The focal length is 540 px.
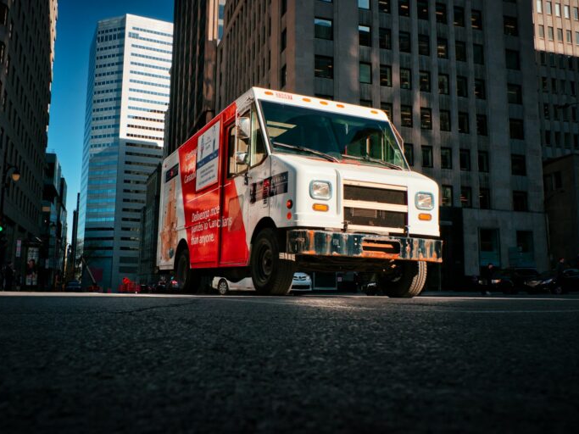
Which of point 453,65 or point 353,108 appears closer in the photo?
point 353,108

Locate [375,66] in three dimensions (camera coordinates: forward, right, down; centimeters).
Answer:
(4034, 646, -1135)

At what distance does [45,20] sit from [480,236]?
53.1 metres

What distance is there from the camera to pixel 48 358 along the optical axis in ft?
6.15

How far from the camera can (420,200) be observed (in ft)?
30.8

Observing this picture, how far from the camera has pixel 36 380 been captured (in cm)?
149

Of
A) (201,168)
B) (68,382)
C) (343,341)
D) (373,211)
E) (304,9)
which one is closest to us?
(68,382)

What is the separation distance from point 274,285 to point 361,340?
6612 millimetres

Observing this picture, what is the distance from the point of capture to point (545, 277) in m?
26.7

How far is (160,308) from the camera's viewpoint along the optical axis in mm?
4600

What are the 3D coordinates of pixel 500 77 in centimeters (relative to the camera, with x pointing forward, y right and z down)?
(4331, 1711, -1130)

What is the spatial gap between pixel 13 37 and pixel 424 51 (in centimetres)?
3240

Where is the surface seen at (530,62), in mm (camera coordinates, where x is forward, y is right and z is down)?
(44669, 20131, -12938)

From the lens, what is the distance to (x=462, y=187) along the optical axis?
4099 centimetres

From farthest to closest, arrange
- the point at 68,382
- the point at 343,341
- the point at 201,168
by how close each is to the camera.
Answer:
the point at 201,168
the point at 343,341
the point at 68,382

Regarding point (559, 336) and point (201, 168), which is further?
point (201, 168)

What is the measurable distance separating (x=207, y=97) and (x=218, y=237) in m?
59.6

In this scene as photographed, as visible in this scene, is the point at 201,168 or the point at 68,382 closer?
the point at 68,382

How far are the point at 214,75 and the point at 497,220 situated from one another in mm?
41908

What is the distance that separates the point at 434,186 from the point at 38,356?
8523 mm

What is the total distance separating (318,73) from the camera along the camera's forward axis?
38457 mm

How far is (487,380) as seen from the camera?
150 cm

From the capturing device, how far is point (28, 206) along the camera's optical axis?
55.4 m
